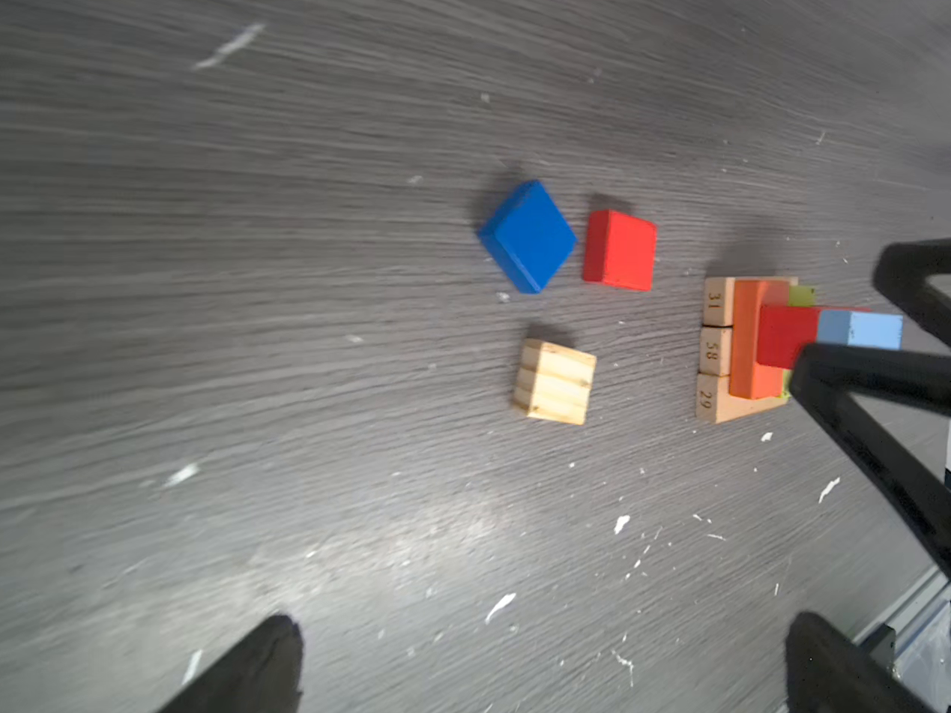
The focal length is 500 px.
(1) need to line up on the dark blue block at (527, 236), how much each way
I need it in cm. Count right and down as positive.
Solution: (-0.1, -4.1)
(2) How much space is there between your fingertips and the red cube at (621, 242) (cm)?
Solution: 16.3
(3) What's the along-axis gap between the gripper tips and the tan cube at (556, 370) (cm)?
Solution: 12.2
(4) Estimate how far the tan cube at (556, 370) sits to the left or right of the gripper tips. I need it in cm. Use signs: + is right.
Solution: +1.1
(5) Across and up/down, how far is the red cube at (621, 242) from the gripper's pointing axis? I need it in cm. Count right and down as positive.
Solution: (+4.0, -3.1)
